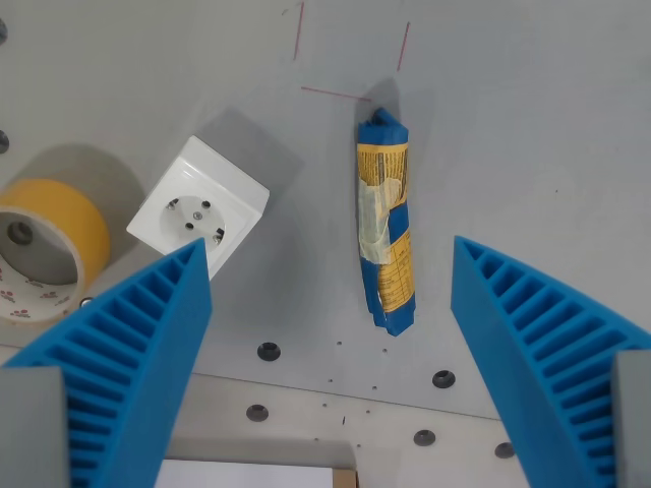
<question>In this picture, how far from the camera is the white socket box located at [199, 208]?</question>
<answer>About 15.4in</answer>
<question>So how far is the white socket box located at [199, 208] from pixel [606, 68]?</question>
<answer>About 10.6in</answer>
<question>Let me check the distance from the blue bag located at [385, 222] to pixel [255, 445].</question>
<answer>About 9.5in</answer>
